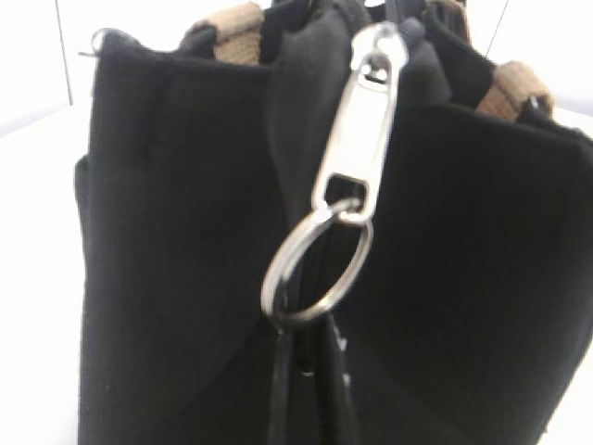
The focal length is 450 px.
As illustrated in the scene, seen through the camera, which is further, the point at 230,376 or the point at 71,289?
the point at 71,289

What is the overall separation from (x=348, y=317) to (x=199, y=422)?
71 millimetres

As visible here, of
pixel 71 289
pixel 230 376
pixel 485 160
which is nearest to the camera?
pixel 230 376

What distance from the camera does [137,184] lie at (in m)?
0.118

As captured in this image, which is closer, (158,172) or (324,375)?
(324,375)

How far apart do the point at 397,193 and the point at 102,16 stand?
61.3cm

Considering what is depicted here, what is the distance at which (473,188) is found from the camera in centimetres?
12.0

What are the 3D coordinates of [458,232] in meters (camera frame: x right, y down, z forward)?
(0.043, 0.006, 0.123)

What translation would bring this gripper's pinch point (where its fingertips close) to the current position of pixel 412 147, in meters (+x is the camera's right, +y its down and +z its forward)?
(0.029, -0.049, 0.004)

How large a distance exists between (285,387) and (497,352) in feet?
0.231

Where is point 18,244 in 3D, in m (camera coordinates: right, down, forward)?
(-0.200, 0.025, 0.327)

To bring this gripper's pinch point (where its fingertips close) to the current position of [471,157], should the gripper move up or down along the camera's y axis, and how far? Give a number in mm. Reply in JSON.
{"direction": "up", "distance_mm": 46}

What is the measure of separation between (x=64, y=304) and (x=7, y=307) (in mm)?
32

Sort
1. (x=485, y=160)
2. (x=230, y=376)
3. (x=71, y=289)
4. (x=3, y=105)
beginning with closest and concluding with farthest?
(x=230, y=376), (x=485, y=160), (x=71, y=289), (x=3, y=105)

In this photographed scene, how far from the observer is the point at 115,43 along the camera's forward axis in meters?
0.107

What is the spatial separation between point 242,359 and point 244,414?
0.060ft

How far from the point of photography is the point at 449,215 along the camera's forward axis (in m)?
0.124

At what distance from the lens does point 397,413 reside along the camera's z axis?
69 mm

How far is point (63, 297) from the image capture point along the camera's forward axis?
0.299 m

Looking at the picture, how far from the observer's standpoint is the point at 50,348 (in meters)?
0.268

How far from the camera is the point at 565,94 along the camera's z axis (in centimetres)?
84.7

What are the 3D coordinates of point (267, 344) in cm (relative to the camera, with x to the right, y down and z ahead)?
(-0.6, 2.7, 9.1)

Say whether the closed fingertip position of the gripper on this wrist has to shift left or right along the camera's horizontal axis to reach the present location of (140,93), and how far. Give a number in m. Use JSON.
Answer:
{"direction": "left", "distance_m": 0.041}

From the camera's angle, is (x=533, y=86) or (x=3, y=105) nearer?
(x=533, y=86)

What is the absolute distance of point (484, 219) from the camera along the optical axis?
0.392 ft

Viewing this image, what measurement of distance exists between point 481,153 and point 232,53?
82 mm

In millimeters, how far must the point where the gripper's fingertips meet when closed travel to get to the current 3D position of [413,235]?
40
